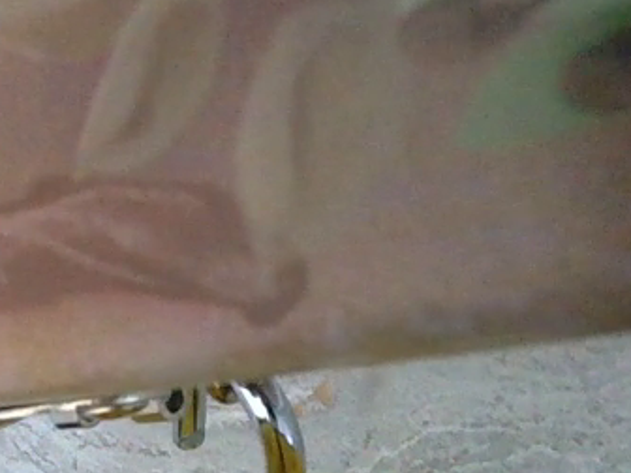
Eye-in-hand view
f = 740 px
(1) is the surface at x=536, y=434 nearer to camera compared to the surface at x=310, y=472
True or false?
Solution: True
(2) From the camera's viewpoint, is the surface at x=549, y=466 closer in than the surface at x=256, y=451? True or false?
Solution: True
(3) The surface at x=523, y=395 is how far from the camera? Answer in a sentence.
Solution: Relative to the camera, the surface at x=523, y=395 sits at a depth of 11.8 centimetres.
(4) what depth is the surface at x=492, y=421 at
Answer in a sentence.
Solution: From the viewpoint of this photo, the surface at x=492, y=421 is 12.1 centimetres away.
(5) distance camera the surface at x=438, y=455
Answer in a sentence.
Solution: Relative to the camera, the surface at x=438, y=455 sits at a depth of 12.7 centimetres.
